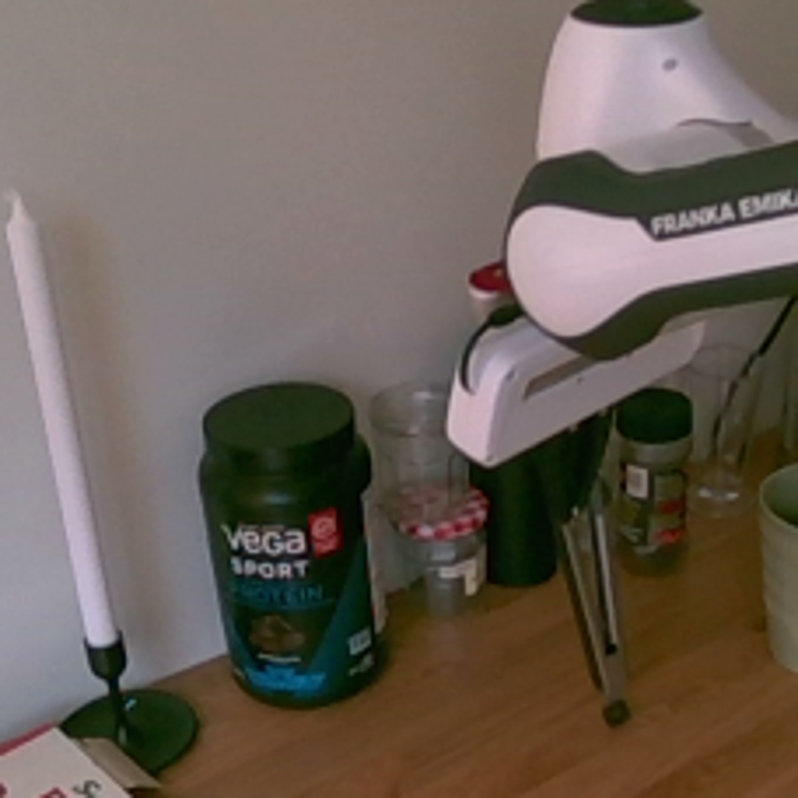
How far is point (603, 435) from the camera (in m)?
0.903
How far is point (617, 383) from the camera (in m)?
0.867
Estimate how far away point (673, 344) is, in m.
0.889
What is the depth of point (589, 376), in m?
0.841
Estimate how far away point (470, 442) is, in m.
0.814
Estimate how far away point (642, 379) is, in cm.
88.5
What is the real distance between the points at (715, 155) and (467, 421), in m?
0.224
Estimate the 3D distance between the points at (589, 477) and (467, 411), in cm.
14.1
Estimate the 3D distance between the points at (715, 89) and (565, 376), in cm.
20.0
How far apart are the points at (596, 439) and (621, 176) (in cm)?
29.1
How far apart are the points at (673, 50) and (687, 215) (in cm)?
14.9
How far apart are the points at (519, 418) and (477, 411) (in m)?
0.028
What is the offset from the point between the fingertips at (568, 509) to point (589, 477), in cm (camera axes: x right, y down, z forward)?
1.3, -2.1, -2.4
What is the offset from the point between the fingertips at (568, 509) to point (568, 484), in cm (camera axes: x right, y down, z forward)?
-0.1, -1.6, -3.4
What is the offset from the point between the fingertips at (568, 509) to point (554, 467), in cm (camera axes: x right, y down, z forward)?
-1.0, -2.7, -3.2
